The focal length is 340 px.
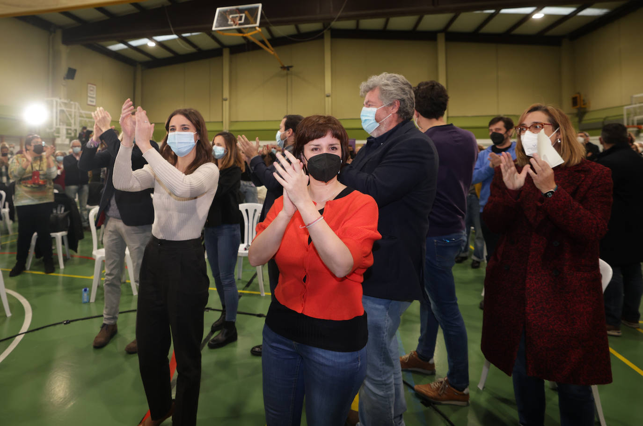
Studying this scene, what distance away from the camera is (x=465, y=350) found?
2.09 metres

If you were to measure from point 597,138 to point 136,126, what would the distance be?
1383 centimetres

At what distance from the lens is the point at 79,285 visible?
4.34 meters

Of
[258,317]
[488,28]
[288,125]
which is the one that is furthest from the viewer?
[488,28]

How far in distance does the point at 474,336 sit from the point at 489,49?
12759 mm

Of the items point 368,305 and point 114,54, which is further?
point 114,54

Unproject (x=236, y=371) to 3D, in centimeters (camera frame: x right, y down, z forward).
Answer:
(-63, 118, 254)

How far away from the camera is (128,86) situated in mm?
14945

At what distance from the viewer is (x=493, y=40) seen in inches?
490

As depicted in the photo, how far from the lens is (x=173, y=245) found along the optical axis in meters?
1.83

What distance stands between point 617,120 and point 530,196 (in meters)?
12.5

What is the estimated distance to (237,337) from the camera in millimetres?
3029

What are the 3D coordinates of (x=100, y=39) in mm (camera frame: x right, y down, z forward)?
(-7163, -5609, 11086)

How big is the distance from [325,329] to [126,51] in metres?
16.6

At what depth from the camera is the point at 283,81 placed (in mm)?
13742

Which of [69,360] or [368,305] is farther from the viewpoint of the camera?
[69,360]

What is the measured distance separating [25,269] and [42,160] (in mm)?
1648

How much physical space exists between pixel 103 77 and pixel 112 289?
46.1 ft

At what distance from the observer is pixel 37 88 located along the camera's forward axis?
1123 cm

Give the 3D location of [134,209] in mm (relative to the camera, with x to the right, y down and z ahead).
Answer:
(-1534, -31, 2809)

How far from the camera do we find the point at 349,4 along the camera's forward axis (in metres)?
9.02

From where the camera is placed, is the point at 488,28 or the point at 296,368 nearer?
the point at 296,368

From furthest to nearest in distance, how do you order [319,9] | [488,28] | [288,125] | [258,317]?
[488,28]
[319,9]
[258,317]
[288,125]
